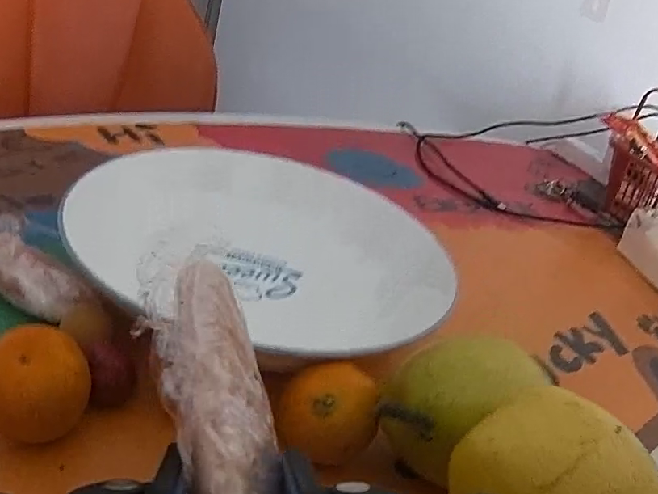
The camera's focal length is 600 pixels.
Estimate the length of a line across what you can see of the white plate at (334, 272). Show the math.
Actual size ~ 19.9 cm
Edge pixels: (71, 187), (448, 312)
Size in the image = sqrt((448 - 71)**2 + (312 - 187)**2) = 397 px
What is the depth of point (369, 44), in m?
1.291
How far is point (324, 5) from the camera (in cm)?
139.8
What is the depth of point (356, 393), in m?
0.216
